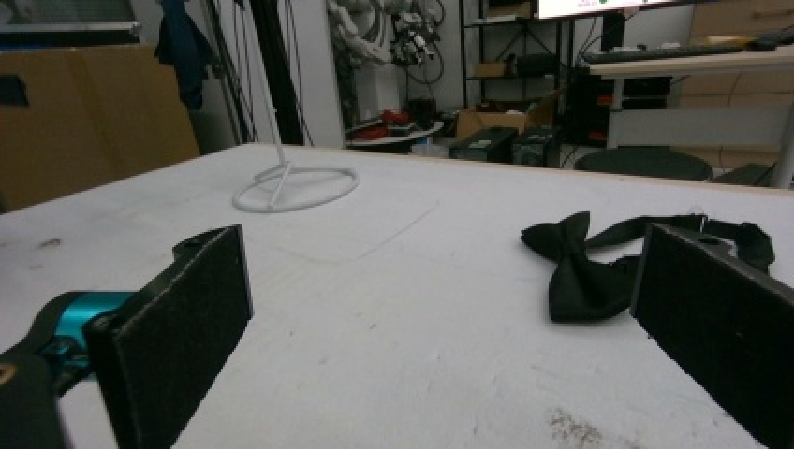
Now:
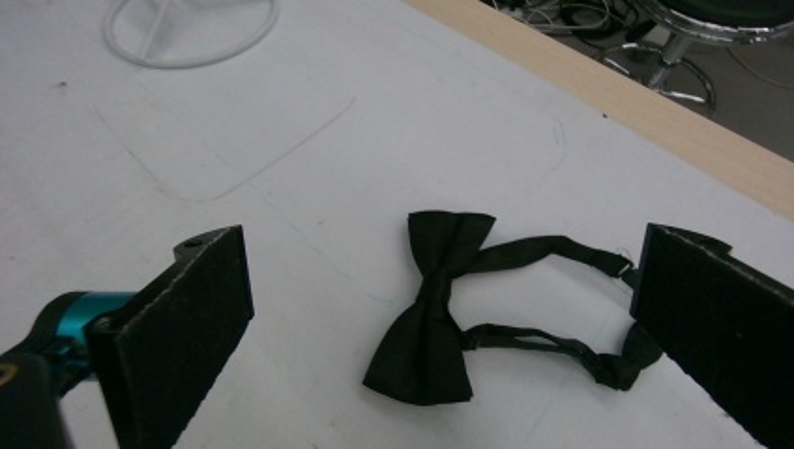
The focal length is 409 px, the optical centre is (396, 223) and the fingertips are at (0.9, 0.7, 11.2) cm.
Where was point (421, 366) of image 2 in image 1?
[593, 288]
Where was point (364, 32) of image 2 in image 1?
[426, 176]
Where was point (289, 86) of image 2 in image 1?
[386, 204]
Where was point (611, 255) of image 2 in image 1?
[686, 216]
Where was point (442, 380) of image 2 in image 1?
[618, 289]
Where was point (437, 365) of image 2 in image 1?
[607, 283]
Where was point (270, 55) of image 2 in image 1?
[364, 194]
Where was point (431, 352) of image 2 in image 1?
[595, 278]
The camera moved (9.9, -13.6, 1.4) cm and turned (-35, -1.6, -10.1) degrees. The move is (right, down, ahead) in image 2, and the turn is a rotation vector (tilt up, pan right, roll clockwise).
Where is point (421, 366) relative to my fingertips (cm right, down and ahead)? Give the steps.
In image 1: (593, 288)
Lens distortion: small
With the camera's turn undone = (593, 288) rotated by (35, 1.6, 10.1) degrees = (630, 65)
Shift in y = 65 - 366 = -301 px
Pixels from centre = 65 - 223 = -158 px
Depth = (focal length * move down - pixels from centre * move ahead) / shift = (409 * (-13.6) - (-158) * 1.4) / (-301) = (-5562.4 - (-221.2)) / (-301) = -5341.2 / (-301) = 17.7 cm
Right of the camera = (x - centre x) * depth / focal length = (421 - 396) * 17.7 / 409 = 1.1 cm
Down from the camera = (y - centre y) * depth / focal length = (366 - 223) * 17.7 / 409 = 6.2 cm
Offset = (right, down, depth) - fingertips = (1.1, 6.2, 17.7) - (0.9, 0.7, 11.2) = (0.2, 5.5, 6.5) cm
If I closed now, would that point be between the fingertips? no
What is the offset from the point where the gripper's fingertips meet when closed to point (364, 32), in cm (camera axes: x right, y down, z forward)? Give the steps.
In image 1: (426, 176)
Lens distortion: small
With the camera's turn undone = (426, 176) rotated by (35, 1.6, 10.1) degrees = (487, -128)
Shift in y = -128 - 32 = -160 px
Pixels from centre = -128 - 223 = -351 px
Depth = (focal length * move down - pixels from centre * move ahead) / shift = (409 * (-13.6) - (-351) * 1.4) / (-160) = (-5562.4 - (-491.4)) / (-160) = -5071 / (-160) = 31.7 cm
Right of the camera = (x - centre x) * depth / focal length = (364 - 396) * 31.7 / 409 = -2.5 cm
Down from the camera = (y - centre y) * depth / focal length = (32 - 223) * 31.7 / 409 = -14.8 cm
Offset = (right, down, depth) - fingertips = (-2.5, -14.8, 31.7) - (0.9, 0.7, 11.2) = (-3.4, -15.5, 20.5) cm
If I closed now, would that point be between the fingertips? no
